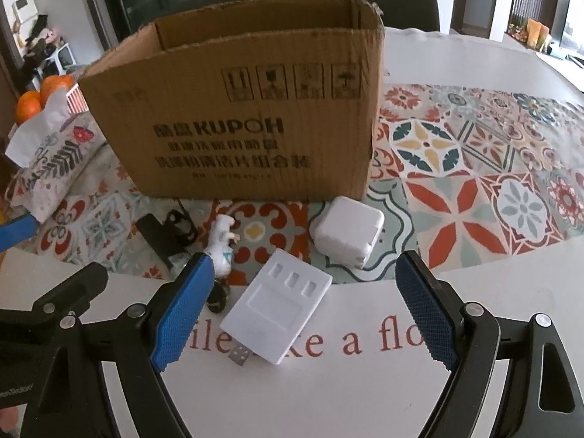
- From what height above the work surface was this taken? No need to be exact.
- about 20 centimetres
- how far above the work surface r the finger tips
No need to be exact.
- about 7 centimetres
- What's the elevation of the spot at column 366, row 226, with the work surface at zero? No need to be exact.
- about 3 centimetres
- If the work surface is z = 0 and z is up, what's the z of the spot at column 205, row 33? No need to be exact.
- about 12 centimetres
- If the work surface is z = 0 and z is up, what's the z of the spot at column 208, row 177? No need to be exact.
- about 4 centimetres
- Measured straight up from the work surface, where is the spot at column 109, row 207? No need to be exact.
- about 0 centimetres
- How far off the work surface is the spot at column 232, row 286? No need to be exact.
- about 0 centimetres
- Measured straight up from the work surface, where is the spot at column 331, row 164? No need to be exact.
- about 5 centimetres
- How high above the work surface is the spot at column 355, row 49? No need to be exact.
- about 14 centimetres
